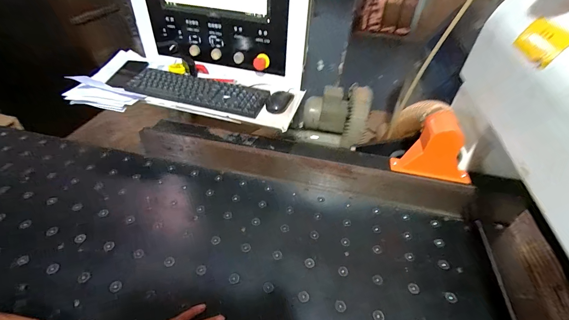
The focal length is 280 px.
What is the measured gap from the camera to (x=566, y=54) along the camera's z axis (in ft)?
1.508

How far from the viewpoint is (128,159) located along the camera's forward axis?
2.659ft

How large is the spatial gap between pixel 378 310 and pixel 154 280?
1.484 ft

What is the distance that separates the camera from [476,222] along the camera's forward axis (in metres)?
0.718

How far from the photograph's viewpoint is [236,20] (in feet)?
2.740

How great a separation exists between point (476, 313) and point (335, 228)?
316 mm

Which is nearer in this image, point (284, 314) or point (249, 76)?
point (284, 314)

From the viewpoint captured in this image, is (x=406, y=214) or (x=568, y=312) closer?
(x=568, y=312)

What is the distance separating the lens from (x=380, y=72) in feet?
8.757

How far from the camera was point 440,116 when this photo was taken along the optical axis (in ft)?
2.186

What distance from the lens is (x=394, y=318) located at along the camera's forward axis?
53.8 centimetres

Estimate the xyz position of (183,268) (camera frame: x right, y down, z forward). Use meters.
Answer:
(-0.215, 0.231, 0.593)

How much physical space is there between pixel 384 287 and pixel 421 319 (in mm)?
83

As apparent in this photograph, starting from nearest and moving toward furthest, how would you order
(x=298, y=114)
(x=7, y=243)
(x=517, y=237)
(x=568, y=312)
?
1. (x=568, y=312)
2. (x=7, y=243)
3. (x=517, y=237)
4. (x=298, y=114)

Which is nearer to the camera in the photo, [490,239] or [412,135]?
[490,239]

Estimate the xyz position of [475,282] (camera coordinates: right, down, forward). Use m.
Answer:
(0.411, 0.264, 0.601)

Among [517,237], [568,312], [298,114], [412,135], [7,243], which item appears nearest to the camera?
[568,312]

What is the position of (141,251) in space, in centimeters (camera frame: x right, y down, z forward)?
(-31.5, 20.1, 61.5)

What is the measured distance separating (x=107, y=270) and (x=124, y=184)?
0.778 feet

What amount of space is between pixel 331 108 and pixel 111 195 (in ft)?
3.839

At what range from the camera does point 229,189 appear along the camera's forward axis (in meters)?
0.753

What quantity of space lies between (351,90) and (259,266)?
1.186 metres

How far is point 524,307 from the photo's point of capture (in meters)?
0.565
